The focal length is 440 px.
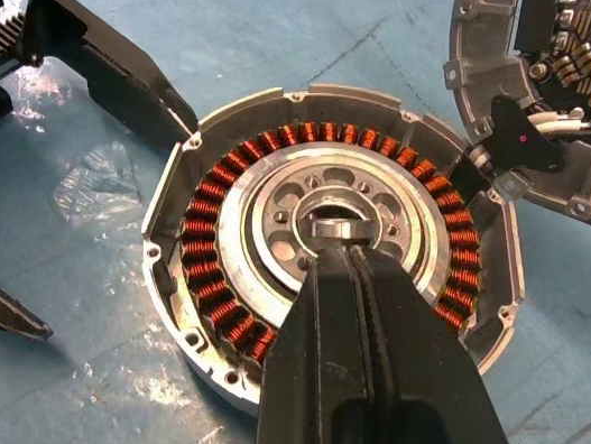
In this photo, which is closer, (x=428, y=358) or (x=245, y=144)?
(x=428, y=358)

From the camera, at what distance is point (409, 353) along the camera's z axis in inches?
2.48

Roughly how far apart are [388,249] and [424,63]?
4.94 inches

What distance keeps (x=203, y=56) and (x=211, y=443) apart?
0.156 m

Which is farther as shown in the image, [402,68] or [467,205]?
[402,68]

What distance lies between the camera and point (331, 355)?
6.2 centimetres

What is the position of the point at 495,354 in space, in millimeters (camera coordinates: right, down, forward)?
(47, 32, 104)

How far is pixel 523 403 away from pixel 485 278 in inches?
1.53

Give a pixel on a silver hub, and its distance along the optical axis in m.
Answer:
[332,195], 0.119 m

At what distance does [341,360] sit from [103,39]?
132mm

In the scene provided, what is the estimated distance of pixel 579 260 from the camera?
149 millimetres

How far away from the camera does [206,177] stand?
126 mm

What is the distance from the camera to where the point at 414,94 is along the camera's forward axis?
192 millimetres

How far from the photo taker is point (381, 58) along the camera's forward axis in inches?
8.00

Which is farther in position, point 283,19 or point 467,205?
point 283,19

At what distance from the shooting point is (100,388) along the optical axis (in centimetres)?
12.4

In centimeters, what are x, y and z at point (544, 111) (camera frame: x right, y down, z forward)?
(6.4, -2.8, 11.1)

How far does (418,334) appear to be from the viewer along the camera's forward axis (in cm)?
6.7
